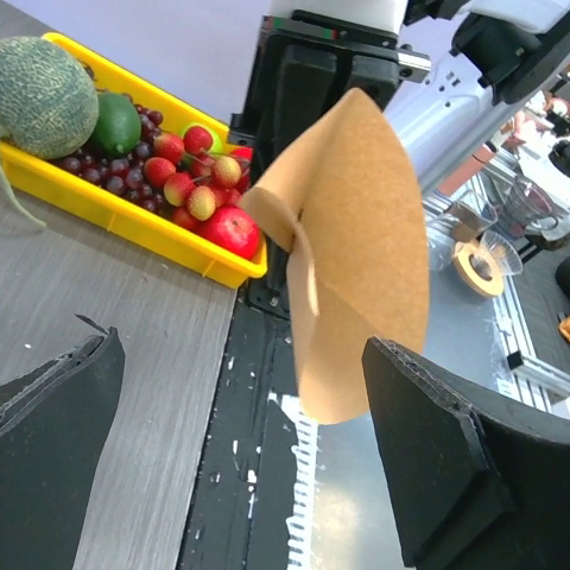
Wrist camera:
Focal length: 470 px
Is the melon at <33, 94> right of the gripper or left of it?
Left, judging by the image.
Checking: how far is the melon at <33, 94> from my camera right now? Roughly is fine.
Around 44 cm.
